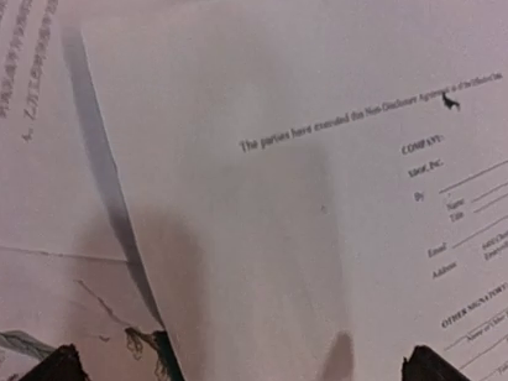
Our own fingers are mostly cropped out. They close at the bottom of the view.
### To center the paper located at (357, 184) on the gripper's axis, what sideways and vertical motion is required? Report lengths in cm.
right by 3.8 centimeters and up by 2.1 centimeters

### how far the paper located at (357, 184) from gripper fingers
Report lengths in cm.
7.3 centimeters

